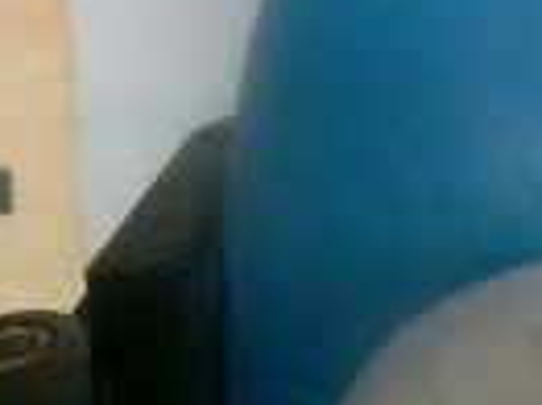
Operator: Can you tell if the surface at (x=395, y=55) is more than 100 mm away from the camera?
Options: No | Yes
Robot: No
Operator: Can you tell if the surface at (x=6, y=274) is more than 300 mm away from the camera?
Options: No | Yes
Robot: Yes
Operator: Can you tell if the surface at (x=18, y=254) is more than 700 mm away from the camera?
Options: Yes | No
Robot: No
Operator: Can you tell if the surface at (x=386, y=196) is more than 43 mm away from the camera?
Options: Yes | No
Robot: Yes
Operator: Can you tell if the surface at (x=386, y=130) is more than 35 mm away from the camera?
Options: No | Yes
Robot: Yes
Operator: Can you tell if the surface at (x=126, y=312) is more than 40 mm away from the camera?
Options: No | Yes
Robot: Yes
